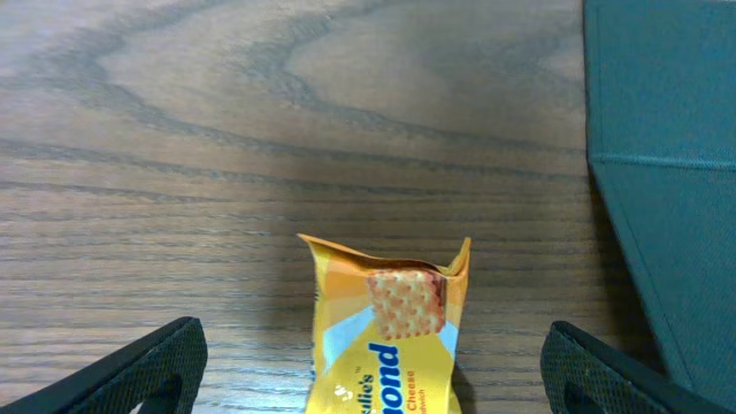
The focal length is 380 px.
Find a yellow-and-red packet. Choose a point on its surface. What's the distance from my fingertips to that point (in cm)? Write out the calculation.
Where the fingertips would meet: pixel (367, 339), depth ≈ 9.5 cm
Yellow-and-red packet: pixel (389, 299), depth ≈ 11.6 cm
Forward = object depth - fingertip depth = 11.6 - 9.5 = 2.1 cm
Right of the fingertips ≈ 0.7 cm
Down from the fingertips ≈ -0.5 cm
Distance = sqrt(forward^2 + right^2 + down^2) = sqrt(2.1^2 + 0.7^2 + (-0.5)^2) = 2.3 cm
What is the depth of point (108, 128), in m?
0.159
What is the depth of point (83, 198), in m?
0.153
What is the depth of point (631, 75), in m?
0.161
